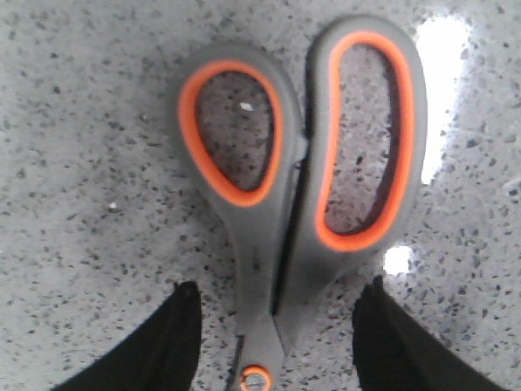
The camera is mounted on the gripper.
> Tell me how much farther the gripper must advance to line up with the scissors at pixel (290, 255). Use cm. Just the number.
2.3
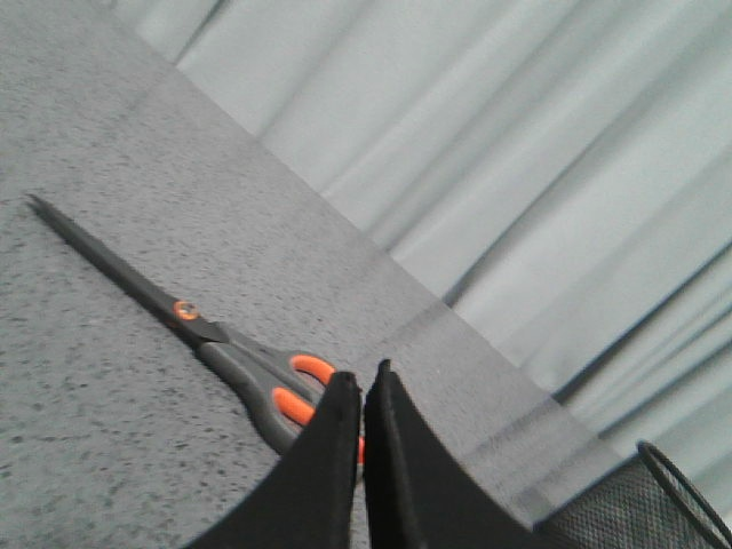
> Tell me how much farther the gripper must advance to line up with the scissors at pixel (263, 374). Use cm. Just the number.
13.1
